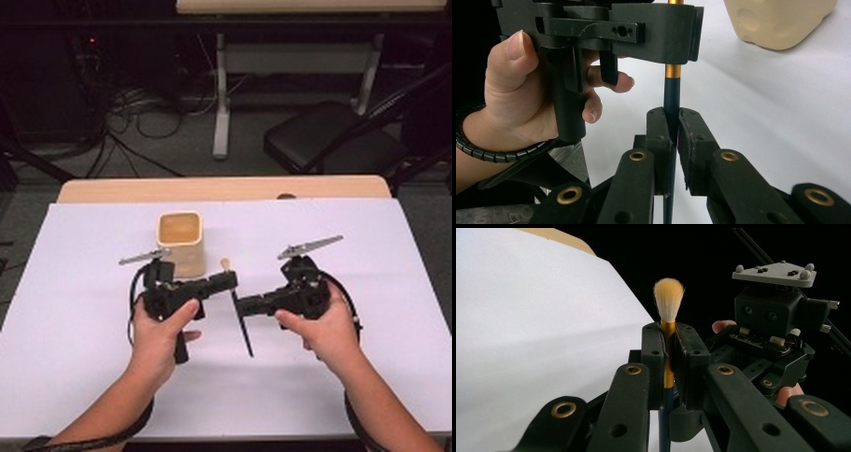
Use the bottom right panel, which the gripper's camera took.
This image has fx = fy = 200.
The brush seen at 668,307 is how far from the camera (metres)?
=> 0.096
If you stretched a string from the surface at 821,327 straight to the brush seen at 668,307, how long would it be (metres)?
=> 0.125
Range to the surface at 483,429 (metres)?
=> 0.149
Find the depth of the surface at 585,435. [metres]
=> 0.057
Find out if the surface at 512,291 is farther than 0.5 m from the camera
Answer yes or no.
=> No.
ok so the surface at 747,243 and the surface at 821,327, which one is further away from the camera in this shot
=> surface at 747,243
